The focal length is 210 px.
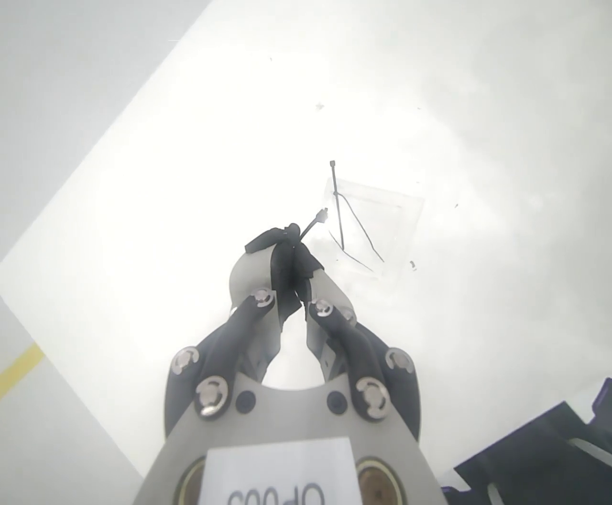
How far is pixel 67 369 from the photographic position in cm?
32.2

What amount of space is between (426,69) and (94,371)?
0.580 metres

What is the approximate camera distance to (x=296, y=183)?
255mm

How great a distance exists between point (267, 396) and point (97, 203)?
1.236ft

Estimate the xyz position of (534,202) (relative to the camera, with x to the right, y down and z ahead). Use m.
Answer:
(0.249, -0.050, 0.221)

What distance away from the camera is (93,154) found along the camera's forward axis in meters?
0.298

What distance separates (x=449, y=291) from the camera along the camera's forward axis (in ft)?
0.778

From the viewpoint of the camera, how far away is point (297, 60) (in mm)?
247

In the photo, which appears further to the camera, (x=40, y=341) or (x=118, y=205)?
(x=40, y=341)

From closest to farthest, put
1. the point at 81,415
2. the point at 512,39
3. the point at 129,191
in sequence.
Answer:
the point at 512,39 < the point at 129,191 < the point at 81,415

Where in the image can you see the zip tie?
[314, 221]

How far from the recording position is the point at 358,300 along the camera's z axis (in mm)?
252

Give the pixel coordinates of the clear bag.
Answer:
(383, 225)

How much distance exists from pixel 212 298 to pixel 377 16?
0.378 m

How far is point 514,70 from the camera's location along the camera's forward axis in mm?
217

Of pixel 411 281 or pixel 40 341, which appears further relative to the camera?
pixel 40 341

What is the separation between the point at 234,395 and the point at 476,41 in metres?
0.366

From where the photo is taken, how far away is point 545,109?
215 mm

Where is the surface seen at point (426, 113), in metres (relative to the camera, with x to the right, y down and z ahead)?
(0.143, -0.148, 0.231)
